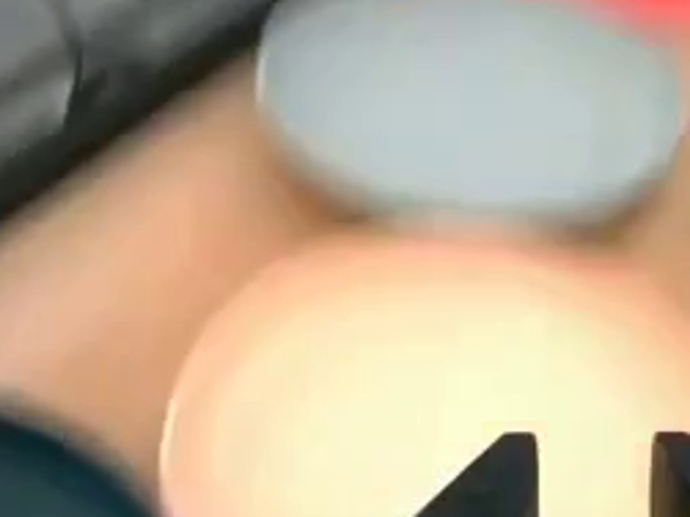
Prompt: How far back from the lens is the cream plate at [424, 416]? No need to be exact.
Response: Around 31 cm

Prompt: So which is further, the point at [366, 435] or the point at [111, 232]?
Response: The point at [111, 232]

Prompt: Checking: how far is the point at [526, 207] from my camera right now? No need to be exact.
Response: Around 37 cm

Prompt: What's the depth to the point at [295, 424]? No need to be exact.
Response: Around 31 cm

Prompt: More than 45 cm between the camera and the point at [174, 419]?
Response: Nope

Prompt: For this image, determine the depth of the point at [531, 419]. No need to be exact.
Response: Around 31 cm

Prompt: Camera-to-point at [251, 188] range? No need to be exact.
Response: Around 39 cm

